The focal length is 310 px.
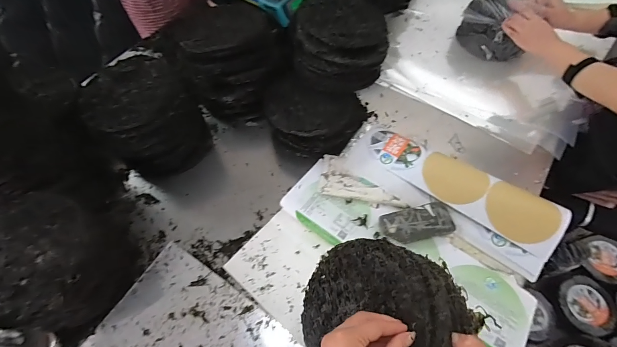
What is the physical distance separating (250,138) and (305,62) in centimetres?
24.3

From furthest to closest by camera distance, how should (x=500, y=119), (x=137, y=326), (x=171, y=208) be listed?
(x=500, y=119) > (x=171, y=208) > (x=137, y=326)

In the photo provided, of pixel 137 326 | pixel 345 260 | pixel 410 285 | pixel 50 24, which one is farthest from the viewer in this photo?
pixel 50 24

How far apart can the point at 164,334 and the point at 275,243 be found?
0.862ft

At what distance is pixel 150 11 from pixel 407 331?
1.126 m

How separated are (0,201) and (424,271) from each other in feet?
2.272

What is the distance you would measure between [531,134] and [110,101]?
96.6 centimetres

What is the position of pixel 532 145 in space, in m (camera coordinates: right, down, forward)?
(0.543, -0.067, 0.751)

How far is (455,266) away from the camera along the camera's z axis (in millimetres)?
597

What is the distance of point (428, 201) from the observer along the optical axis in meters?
0.654

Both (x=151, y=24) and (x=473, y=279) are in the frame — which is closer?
(x=473, y=279)

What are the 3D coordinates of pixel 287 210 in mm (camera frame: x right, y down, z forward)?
(-47, 81, 672)

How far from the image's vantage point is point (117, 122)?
595mm

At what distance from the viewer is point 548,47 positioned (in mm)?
782

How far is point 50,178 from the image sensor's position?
1.890ft

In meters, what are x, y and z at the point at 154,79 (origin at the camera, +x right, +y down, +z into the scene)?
(-0.313, -0.191, 0.630)

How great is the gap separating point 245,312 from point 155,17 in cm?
95.2

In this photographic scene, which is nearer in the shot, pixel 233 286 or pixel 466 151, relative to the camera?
pixel 233 286

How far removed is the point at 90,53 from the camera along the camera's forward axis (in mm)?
1555

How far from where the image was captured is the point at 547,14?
82.9 cm

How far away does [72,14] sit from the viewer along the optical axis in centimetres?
145.3

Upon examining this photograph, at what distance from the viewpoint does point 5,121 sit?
492 millimetres

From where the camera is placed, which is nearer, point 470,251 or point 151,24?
point 470,251
